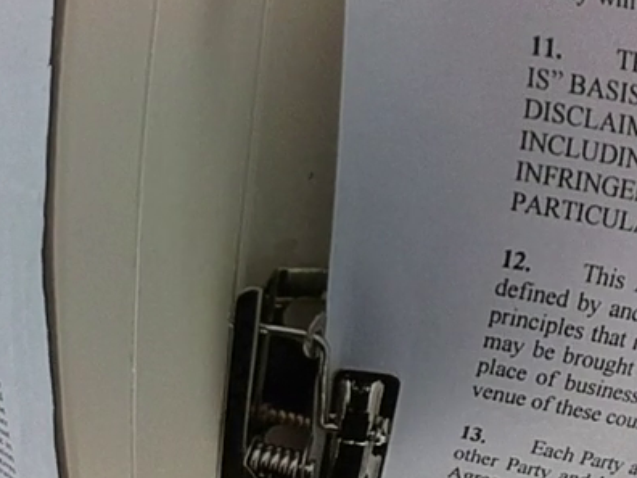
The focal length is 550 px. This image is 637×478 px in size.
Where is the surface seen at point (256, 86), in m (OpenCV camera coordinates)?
(-0.009, -0.024, 0.083)

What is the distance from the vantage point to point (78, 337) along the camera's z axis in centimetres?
11.3

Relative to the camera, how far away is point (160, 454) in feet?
0.37

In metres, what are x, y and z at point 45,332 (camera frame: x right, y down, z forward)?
(-0.063, 0.022, 0.117)

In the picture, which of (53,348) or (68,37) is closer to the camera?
(68,37)

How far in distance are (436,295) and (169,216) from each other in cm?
4.8

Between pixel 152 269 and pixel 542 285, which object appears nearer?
pixel 542 285

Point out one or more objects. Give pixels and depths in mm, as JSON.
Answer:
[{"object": "clip", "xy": [290, 422], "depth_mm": 94}]

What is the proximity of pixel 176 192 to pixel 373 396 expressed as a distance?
0.05 meters

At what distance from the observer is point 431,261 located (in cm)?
7.9

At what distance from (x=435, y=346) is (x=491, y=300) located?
0.038 feet

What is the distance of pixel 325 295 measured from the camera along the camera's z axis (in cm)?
8.8

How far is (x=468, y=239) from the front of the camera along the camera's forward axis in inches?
3.01

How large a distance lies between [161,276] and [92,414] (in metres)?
0.05

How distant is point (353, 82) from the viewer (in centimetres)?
7.6

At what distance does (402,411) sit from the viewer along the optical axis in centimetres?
8.6

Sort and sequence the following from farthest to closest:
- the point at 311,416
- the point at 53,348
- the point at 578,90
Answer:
the point at 53,348
the point at 311,416
the point at 578,90

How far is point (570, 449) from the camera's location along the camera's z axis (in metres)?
0.08
